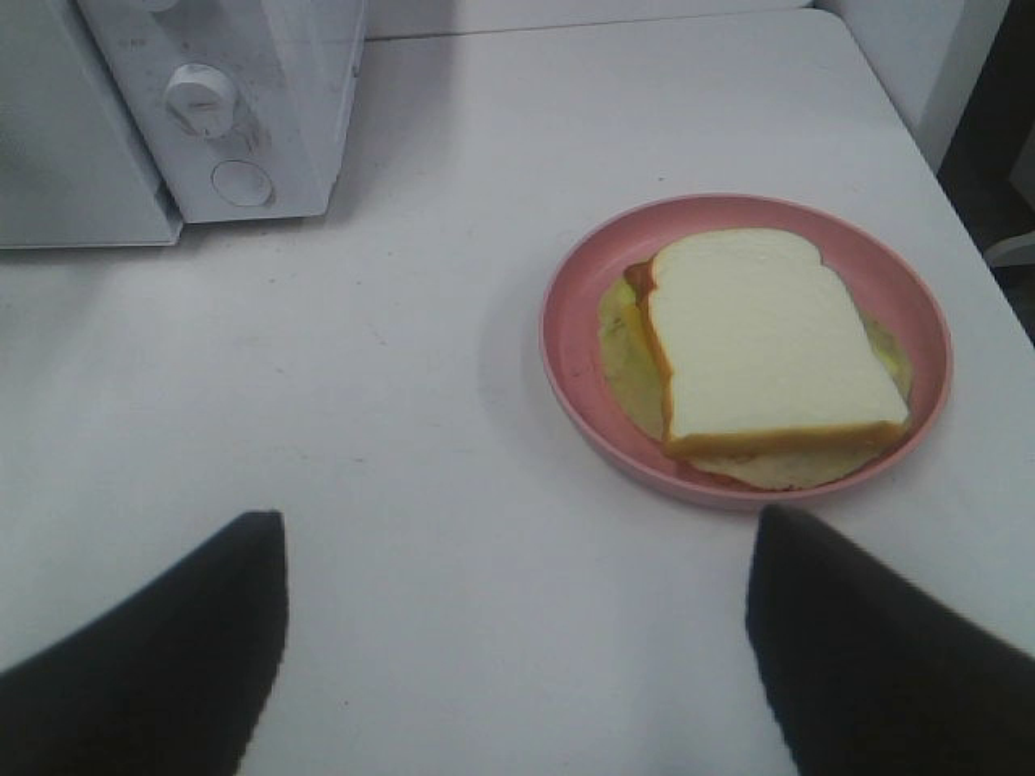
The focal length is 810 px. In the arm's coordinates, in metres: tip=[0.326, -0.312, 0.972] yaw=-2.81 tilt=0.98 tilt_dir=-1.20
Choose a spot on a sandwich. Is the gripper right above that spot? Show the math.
Sandwich: pixel (767, 364)
Where the gripper would land: below the image
Gap right in the image ≈ 0.111 m
Gap up in the image ≈ 0.173 m
Image right, in the arm's axes = (cos(yaw), sin(yaw)) = (cos(-2.81), sin(-2.81)) = (-0.946, -0.326)
Image up, in the arm's axes = (-sin(yaw), cos(yaw)) = (0.326, -0.946)
Move = gap right × image right + gap up × image up = 0.111 × (-0.946, -0.326) + 0.173 × (0.326, -0.946) = (-0.049, -0.200) m
Goal = tip + move = (0.326, -0.312) + (-0.049, -0.200) = (0.277, -0.512) m
Length of the move = √((-0.049)² + (-0.200)²) = 0.206 m
Lined up (within 0.02 m)? 0.206 ≥ 0.02, so no
